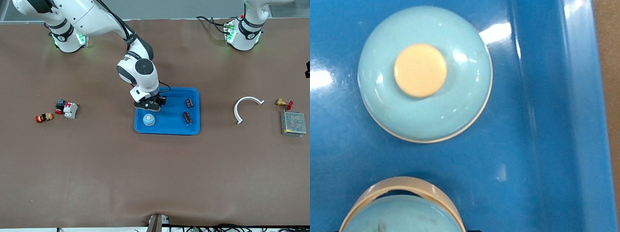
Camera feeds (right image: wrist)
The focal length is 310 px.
Side to side, the width of the resting bell located at (426, 74) is about 5.7 centimetres.
